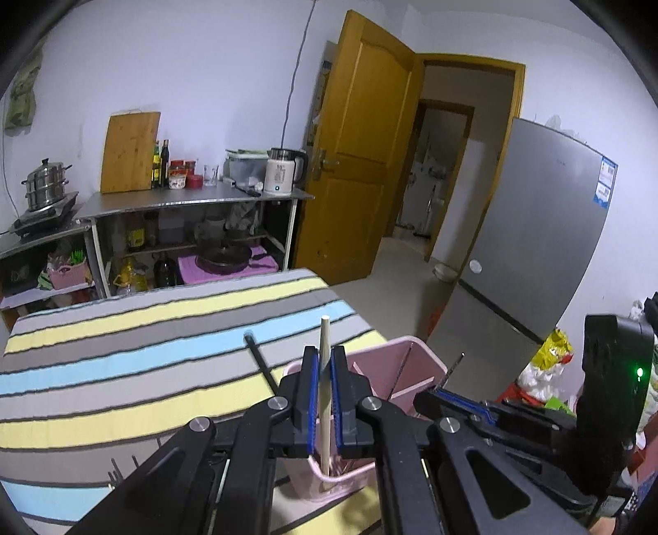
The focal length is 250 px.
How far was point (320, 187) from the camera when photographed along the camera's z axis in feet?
4.611

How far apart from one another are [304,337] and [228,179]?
1.265m

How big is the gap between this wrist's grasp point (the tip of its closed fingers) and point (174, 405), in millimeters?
258

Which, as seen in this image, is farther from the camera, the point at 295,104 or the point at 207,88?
the point at 295,104

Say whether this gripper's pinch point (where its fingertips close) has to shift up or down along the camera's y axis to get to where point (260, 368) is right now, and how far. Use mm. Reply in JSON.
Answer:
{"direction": "down", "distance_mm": 82}

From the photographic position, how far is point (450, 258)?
2701 mm

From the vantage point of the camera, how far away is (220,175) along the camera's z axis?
4.287 feet

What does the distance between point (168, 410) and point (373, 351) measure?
26.1cm

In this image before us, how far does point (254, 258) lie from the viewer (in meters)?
1.294

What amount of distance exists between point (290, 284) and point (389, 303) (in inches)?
59.20

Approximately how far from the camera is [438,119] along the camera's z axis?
2550 millimetres

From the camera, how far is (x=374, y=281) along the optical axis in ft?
7.166

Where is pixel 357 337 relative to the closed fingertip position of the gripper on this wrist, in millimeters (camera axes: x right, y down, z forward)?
(58, 55, 314)

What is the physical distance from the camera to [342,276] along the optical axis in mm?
1992

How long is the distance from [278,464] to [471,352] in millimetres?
1042

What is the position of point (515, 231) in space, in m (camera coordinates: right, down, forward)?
(0.731, -0.217, 0.757)

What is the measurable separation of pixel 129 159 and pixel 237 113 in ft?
2.220

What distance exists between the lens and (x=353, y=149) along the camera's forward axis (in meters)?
1.392

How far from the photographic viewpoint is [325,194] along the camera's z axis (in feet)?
4.783

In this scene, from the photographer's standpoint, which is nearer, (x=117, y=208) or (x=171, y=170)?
(x=117, y=208)

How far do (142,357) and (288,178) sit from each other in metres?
1.079

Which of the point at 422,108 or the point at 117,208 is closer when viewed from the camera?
the point at 117,208

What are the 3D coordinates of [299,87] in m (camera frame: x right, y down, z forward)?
(-0.174, -1.319, 1.270)

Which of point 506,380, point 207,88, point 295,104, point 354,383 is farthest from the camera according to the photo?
point 295,104

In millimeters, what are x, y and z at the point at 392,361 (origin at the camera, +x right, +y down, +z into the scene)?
(70, 78, 253)

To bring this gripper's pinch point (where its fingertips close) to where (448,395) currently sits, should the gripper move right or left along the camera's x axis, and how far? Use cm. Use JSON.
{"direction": "right", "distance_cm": 8.7}

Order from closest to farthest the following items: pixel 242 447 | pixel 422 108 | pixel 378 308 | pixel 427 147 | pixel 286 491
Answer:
1. pixel 242 447
2. pixel 286 491
3. pixel 378 308
4. pixel 422 108
5. pixel 427 147
